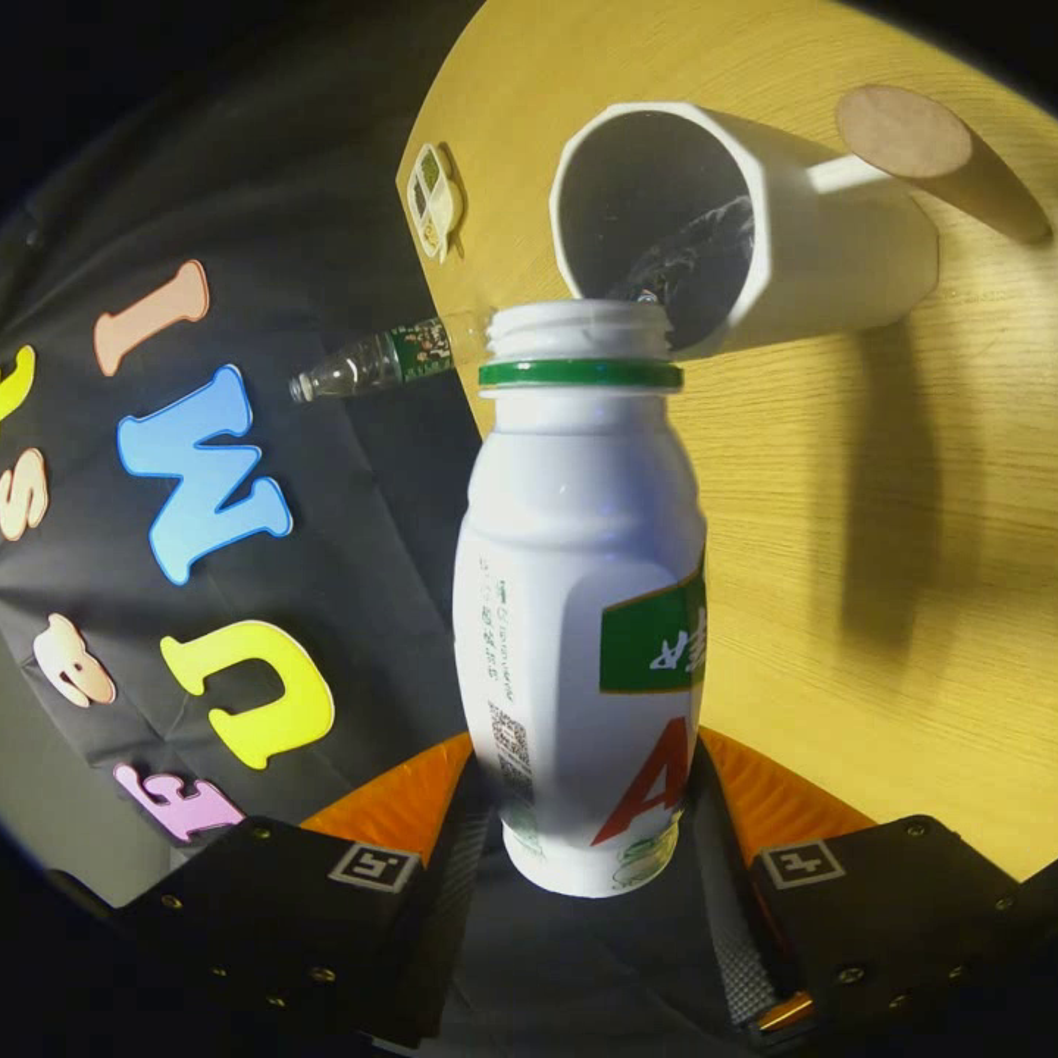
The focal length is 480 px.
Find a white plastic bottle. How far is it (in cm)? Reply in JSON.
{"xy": [576, 588], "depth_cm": 8.2}
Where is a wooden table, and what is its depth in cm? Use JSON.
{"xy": [1010, 560], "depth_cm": 16.4}
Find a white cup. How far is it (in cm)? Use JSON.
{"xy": [769, 234], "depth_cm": 8.0}
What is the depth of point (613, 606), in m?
0.084
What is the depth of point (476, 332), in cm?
40.9
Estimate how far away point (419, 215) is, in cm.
41.6
